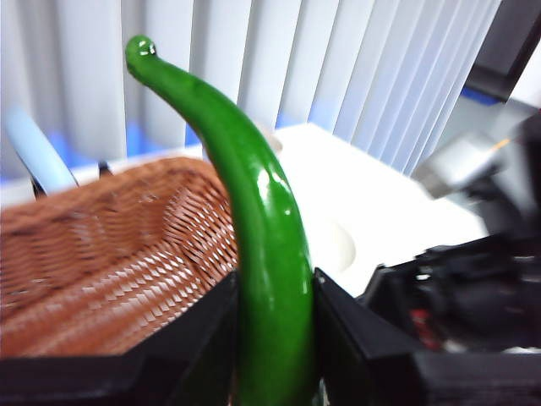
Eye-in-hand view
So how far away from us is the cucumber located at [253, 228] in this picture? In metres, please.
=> About 0.112 m.
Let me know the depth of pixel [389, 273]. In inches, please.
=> About 10.4 in.
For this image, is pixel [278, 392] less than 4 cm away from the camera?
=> No.
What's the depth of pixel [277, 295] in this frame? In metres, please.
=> About 0.108 m.
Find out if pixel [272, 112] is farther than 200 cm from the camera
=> No.
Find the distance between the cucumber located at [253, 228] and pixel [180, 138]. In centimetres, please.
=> About 73.6 cm.
